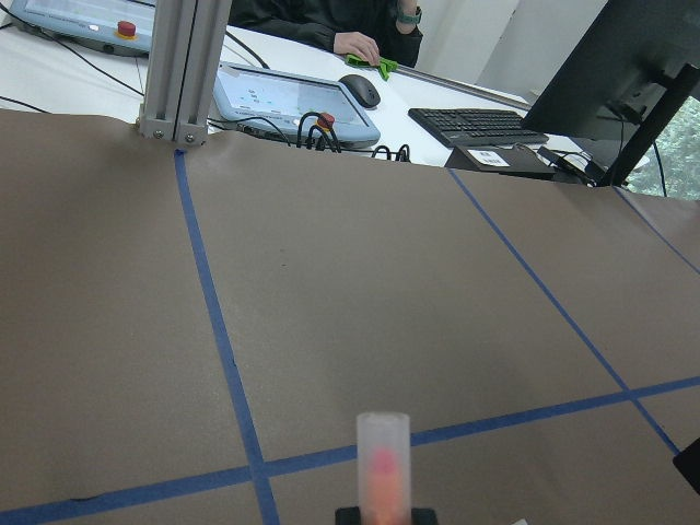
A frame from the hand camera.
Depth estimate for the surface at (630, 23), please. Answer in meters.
0.833
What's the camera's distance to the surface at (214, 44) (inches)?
19.3
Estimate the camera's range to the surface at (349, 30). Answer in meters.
1.442
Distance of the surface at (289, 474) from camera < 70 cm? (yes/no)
Yes
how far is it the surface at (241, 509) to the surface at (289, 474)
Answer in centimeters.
3.8
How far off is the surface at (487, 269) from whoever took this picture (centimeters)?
59.2
